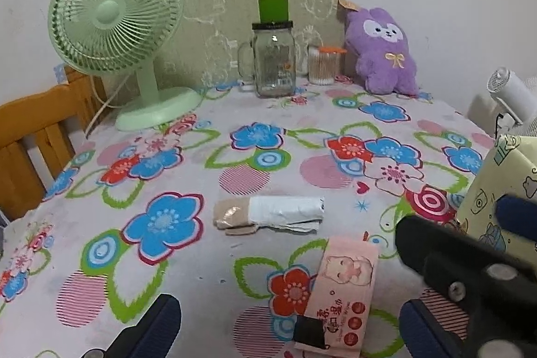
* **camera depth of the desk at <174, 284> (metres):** 0.20
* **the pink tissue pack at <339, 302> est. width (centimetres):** 4
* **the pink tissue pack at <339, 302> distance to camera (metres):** 0.17
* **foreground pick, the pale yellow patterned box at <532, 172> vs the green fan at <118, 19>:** pale yellow patterned box
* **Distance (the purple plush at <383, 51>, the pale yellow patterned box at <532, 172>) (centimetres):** 45
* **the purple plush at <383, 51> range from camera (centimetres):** 47
